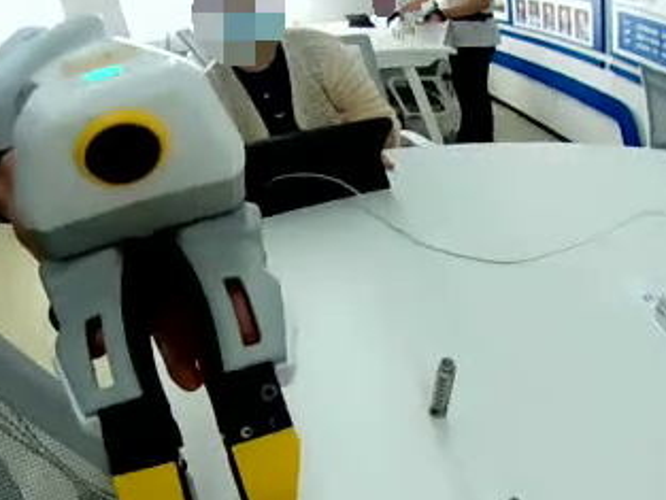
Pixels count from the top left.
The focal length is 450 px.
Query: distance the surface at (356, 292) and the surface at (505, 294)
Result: approximately 0.17 m
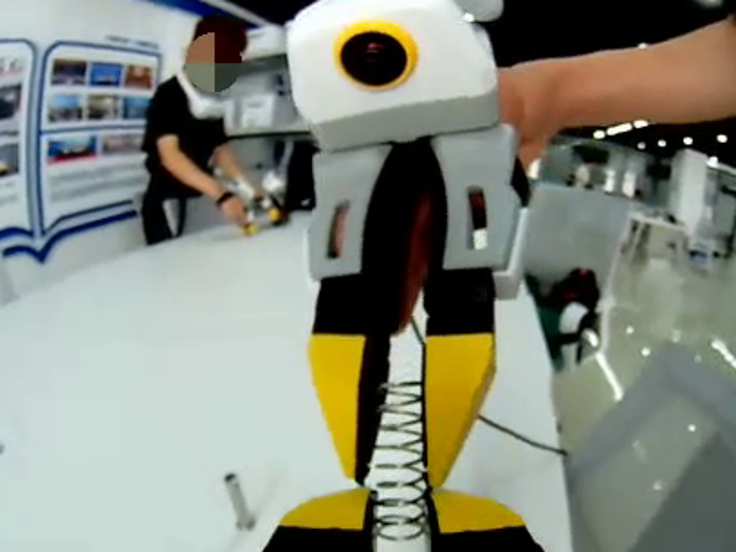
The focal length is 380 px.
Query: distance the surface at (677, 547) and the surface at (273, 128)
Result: approximately 2.52 m
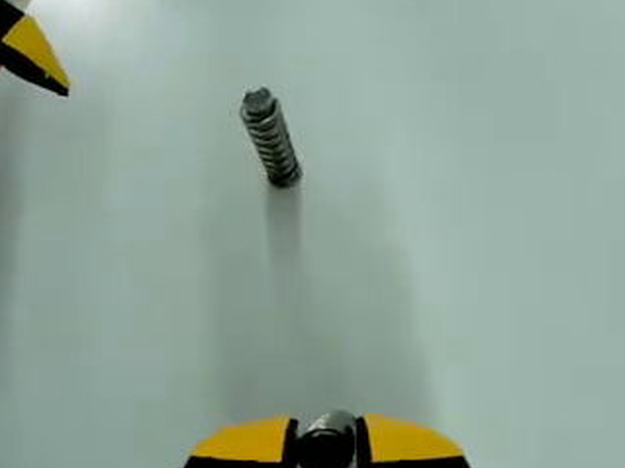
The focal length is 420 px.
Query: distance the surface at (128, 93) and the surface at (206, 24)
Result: approximately 0.07 m
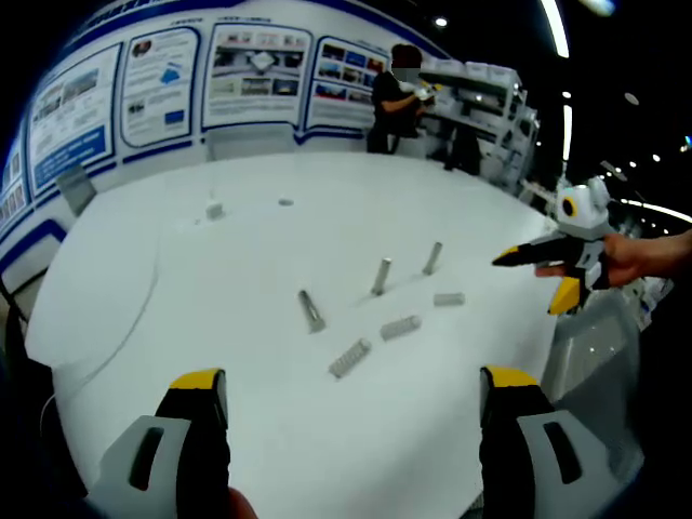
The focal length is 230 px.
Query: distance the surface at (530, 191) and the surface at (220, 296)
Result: approximately 5.70 m
